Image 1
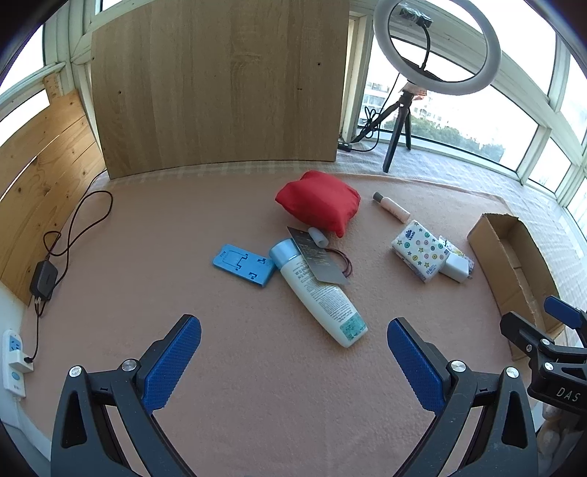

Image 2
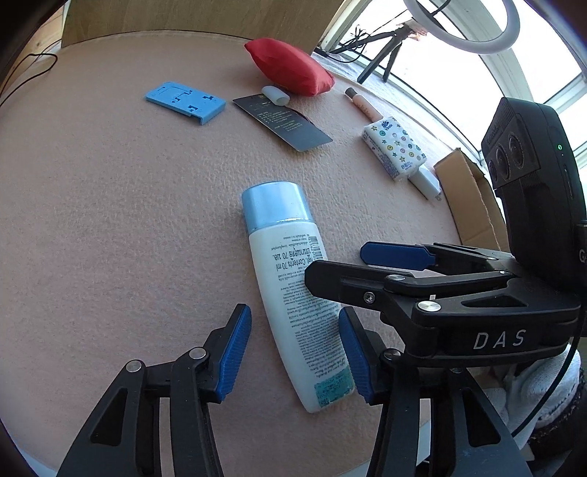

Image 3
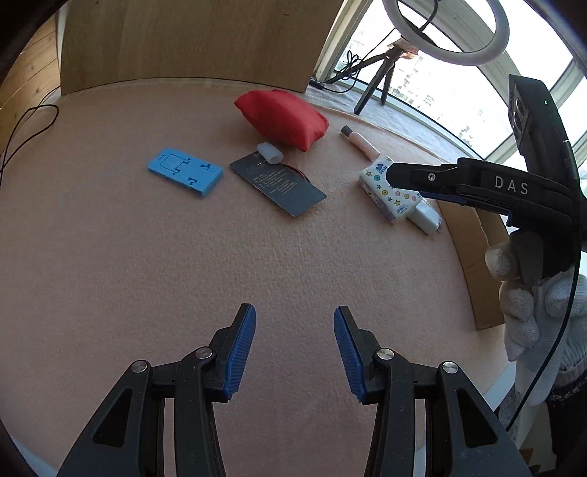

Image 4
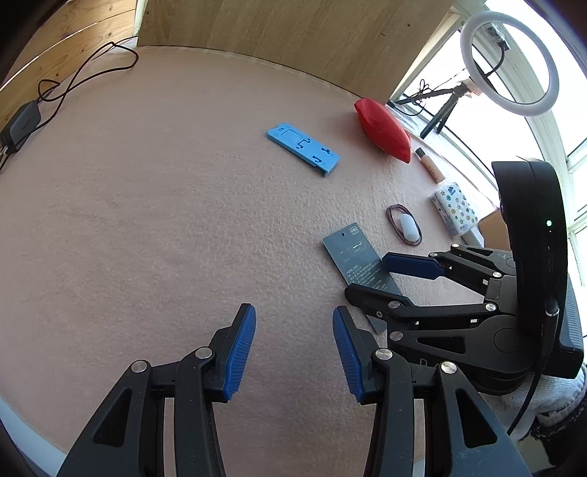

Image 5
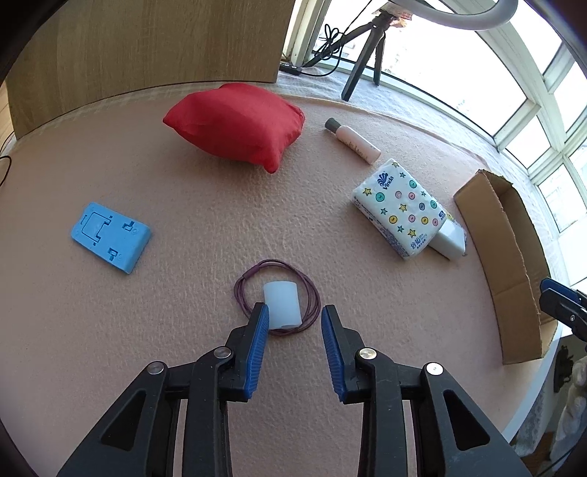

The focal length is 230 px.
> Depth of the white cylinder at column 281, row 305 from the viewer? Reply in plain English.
13.1 centimeters, roughly.
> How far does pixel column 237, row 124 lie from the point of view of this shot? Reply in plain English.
The camera is 14.0 centimeters from pixel column 237, row 124.
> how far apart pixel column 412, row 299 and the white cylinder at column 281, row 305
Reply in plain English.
Roughly 11.4 centimeters in a straight line.
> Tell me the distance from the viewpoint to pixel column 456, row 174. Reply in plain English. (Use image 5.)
About 29.3 centimeters.
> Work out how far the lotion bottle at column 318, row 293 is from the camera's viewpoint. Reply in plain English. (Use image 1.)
It's roughly 23.3 centimeters from the lens.
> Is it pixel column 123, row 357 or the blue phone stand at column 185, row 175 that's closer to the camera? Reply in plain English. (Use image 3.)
Closer: pixel column 123, row 357
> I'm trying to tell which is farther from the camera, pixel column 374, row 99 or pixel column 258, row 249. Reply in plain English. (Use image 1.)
The more distant is pixel column 374, row 99.
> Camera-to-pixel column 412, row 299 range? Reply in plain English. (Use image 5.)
Roughly 16.9 centimeters.
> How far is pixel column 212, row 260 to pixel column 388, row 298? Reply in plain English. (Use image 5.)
It's about 13.4 centimeters.
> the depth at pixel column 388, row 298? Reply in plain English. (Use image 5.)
Pixel column 388, row 298 sits about 16.4 centimeters away.
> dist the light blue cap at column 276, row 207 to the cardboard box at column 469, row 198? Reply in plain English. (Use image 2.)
I'd say 31.7 centimeters.
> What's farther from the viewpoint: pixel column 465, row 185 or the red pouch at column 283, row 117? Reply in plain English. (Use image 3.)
The red pouch at column 283, row 117, I'd say.
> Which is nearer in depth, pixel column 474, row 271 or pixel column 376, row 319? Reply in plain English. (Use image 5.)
The nearer one is pixel column 376, row 319.
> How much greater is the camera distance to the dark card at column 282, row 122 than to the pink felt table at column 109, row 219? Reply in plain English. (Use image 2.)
8.3 centimeters farther.
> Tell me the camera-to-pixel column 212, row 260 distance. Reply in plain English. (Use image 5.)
Roughly 14.4 centimeters from the viewpoint.
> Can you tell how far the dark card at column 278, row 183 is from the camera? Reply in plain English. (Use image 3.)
The camera is 22.3 centimeters from the dark card at column 278, row 183.
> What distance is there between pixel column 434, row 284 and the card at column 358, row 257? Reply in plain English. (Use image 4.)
Looks like 11.2 centimeters.
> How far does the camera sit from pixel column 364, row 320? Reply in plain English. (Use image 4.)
The depth is 16.6 centimeters.
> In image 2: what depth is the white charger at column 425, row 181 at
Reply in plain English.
Approximately 25.3 centimeters.
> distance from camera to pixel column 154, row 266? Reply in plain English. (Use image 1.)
Looks like 27.1 centimeters.
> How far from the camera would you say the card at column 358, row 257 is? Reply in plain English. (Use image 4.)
That's 18.7 centimeters.
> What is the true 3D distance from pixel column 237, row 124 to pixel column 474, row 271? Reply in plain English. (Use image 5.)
About 28.9 centimeters apart.
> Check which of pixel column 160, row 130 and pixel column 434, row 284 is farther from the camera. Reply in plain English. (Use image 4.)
The farther one is pixel column 434, row 284.
